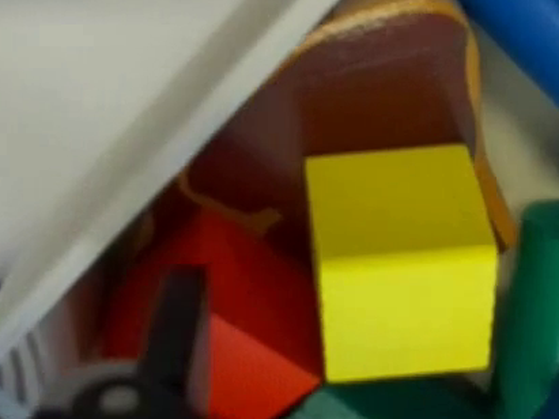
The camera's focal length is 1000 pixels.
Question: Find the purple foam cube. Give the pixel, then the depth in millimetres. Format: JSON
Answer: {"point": null, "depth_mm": null}

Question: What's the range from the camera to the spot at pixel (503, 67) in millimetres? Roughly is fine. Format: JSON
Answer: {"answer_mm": 208}

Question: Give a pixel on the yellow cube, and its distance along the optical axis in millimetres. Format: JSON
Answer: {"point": [405, 270], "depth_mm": 166}

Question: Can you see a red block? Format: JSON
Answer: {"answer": true}

